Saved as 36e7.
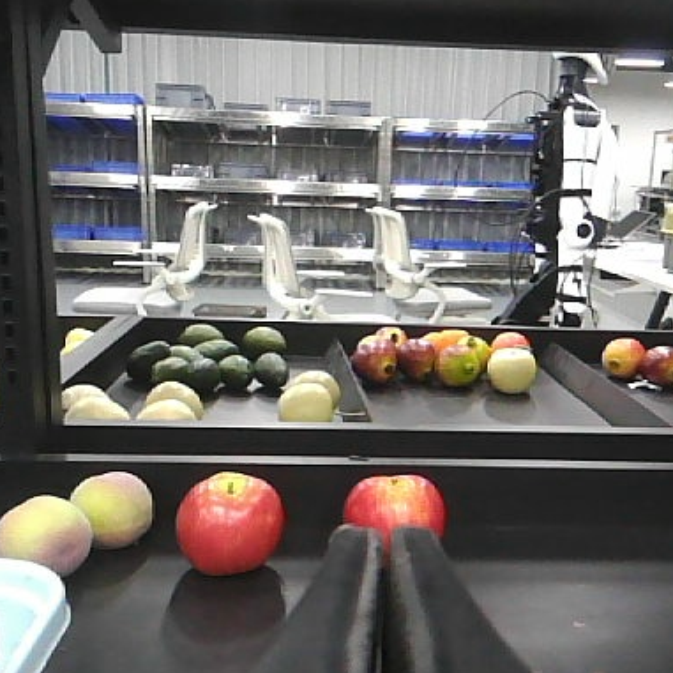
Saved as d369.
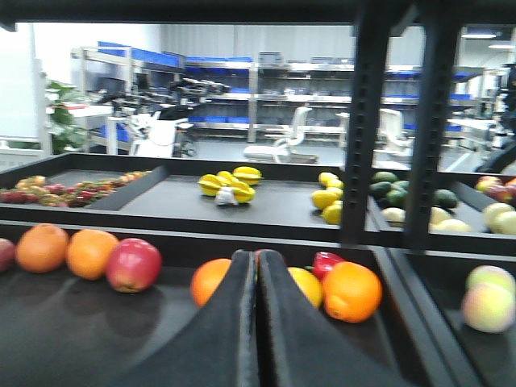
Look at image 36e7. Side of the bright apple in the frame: left.
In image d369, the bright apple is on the left.
